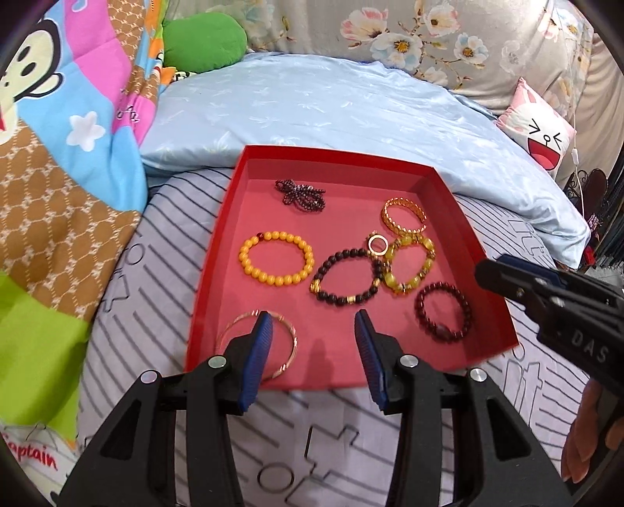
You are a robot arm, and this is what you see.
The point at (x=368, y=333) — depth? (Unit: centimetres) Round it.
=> 10
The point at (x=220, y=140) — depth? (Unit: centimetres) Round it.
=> 27
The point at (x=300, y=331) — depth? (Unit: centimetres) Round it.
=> 18
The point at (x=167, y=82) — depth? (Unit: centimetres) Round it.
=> 43
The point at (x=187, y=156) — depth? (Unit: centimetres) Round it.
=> 27
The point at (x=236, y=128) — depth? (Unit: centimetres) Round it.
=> 29
